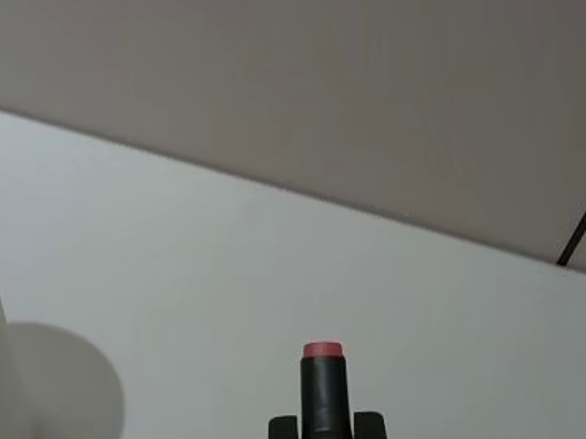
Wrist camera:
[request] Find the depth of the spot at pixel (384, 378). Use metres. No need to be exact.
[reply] I'd estimate 0.26m.
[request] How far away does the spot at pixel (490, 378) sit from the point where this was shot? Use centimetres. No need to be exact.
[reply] It's 26cm away.
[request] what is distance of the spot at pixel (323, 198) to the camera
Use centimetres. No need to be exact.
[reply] It's about 33cm away.
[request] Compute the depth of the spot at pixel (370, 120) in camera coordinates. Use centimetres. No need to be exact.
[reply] Depth: 29cm.
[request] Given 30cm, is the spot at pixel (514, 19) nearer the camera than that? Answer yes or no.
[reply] Yes.
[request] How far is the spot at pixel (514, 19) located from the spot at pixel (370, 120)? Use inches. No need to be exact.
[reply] Straight line: 3in.
